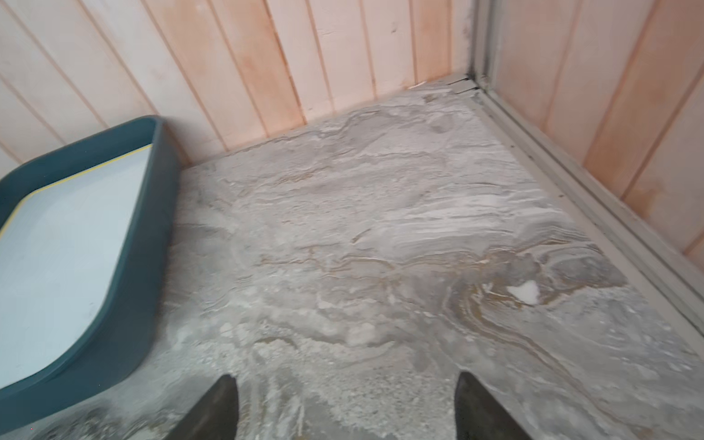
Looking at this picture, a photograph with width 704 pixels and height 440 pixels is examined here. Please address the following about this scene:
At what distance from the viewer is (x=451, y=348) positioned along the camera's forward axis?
0.23 metres

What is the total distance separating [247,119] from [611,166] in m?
0.48

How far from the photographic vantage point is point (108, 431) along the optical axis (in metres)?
0.25

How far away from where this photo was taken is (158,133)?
393 mm

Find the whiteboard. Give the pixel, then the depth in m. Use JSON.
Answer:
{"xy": [38, 270], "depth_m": 0.354}

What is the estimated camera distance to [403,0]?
40.5cm

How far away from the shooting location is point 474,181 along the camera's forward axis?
0.32m

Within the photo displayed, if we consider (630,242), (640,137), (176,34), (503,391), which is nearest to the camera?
(503,391)

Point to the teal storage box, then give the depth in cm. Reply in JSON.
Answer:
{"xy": [132, 279], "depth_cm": 26.7}

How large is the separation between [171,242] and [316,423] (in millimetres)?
269

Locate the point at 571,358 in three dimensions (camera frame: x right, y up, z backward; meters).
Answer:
(0.149, -0.088, -0.209)

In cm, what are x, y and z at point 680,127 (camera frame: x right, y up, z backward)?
(27.7, 7.3, -26.0)

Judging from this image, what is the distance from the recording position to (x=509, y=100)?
0.44 meters

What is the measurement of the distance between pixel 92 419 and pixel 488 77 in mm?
597

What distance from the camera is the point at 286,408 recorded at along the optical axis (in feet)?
0.75

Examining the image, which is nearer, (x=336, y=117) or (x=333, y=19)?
(x=333, y=19)

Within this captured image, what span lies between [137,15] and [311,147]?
0.857 feet

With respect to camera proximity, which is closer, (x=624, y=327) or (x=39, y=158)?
(x=624, y=327)

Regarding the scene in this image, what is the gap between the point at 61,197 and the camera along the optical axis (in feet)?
1.42
